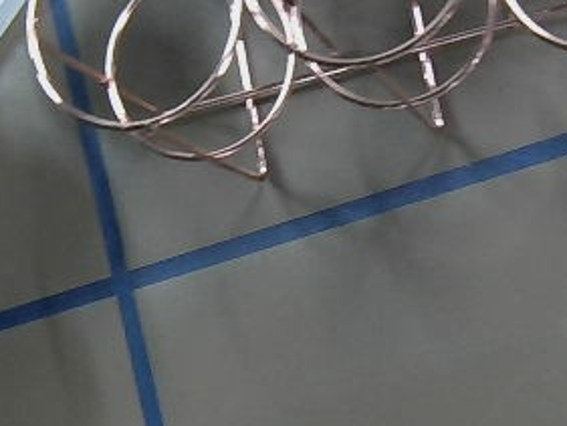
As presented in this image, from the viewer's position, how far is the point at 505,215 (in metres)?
0.414

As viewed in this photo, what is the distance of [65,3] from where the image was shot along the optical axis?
1.668ft

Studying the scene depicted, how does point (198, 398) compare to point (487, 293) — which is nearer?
point (487, 293)

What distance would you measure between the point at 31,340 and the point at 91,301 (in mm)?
38

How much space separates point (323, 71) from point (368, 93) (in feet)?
0.076

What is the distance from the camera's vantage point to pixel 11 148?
508 mm

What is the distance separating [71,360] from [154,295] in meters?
0.054

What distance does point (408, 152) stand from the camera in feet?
1.423

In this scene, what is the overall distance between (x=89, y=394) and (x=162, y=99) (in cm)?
15.0

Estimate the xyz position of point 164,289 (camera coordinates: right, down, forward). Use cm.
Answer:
(-5.7, 3.8, 46.7)

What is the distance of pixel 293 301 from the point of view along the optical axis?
1.454 ft

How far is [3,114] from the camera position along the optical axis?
0.512 metres

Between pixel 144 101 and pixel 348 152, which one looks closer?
pixel 348 152

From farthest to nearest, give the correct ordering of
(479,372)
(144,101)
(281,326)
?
(144,101)
(281,326)
(479,372)

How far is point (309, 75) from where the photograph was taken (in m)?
0.452

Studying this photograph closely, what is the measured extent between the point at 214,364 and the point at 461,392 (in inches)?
4.70

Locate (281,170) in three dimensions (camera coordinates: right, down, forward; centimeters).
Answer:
(-0.1, -2.0, 45.4)

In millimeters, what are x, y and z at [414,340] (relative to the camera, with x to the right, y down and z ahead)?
(59, 58, 421)

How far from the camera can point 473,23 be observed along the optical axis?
43.0cm

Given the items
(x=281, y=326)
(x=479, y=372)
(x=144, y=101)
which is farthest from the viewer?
(x=144, y=101)

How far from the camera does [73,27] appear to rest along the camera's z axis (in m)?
0.505

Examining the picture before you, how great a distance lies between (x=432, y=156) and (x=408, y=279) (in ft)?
0.190

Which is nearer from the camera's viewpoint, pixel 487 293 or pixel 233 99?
pixel 487 293
